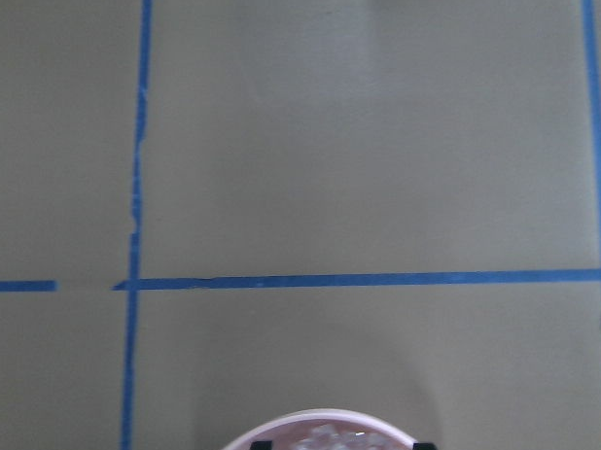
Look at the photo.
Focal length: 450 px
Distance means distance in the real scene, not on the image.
**Question:** Distance of the spot at pixel 434,393 relative to the spot at pixel 544,176?
**Answer:** From the spot at pixel 544,176 to the spot at pixel 434,393 it is 20.6 cm.

**Question:** depth of the spot at pixel 129,359
**Answer:** The spot at pixel 129,359 appears at a camera distance of 39.7 cm.

**Question:** Could you check if the spot at pixel 434,393 is closer to the camera than 20 cm? Return a boolean.
**Answer:** false

**Question:** distance the spot at pixel 129,359 and the spot at pixel 235,389
**Answer:** The spot at pixel 129,359 and the spot at pixel 235,389 sit about 9.8 cm from each other.

**Question:** Distance of the spot at pixel 228,126 from the lens?
**Answer:** The estimated depth of the spot at pixel 228,126 from the camera is 41.1 cm.

**Question:** Guess how far the spot at pixel 235,389 is from the lens.
**Answer:** The distance between the camera and the spot at pixel 235,389 comes out to 38.7 cm.

**Question:** what is distance of the spot at pixel 436,12 to the camera
**Answer:** The range from the camera to the spot at pixel 436,12 is 40.6 cm.

**Question:** How far away from the viewer does the spot at pixel 544,176 sit?
**Answer:** From the look of it, the spot at pixel 544,176 is 38.3 cm from the camera.

